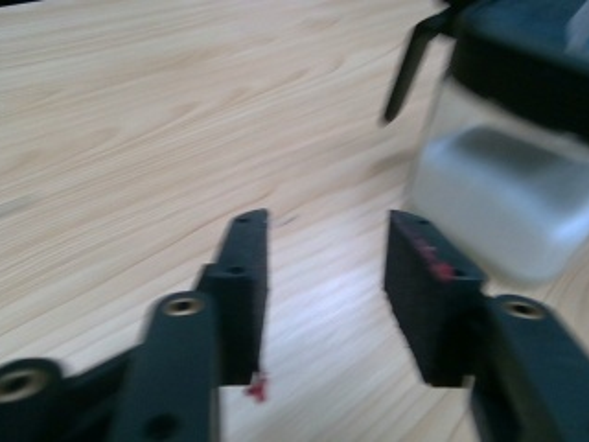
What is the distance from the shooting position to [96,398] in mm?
62

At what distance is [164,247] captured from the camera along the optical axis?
6.76 inches

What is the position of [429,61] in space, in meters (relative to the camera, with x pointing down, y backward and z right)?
(-0.119, -0.298, 0.101)

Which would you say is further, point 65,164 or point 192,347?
point 65,164

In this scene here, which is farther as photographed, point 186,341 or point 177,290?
point 177,290

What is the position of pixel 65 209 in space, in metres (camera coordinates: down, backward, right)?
(-0.006, -0.186, -0.108)

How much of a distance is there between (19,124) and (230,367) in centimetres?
22.9

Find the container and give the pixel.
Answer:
(527, 185)

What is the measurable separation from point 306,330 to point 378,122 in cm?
14.4

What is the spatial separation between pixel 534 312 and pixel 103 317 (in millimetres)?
140

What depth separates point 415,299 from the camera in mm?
85

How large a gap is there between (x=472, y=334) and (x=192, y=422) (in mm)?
52

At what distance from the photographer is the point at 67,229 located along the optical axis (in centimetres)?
17.7

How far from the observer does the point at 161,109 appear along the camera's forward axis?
244mm

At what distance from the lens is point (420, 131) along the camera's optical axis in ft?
0.775

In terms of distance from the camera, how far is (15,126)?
22.8 cm

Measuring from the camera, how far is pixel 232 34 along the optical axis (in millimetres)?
322
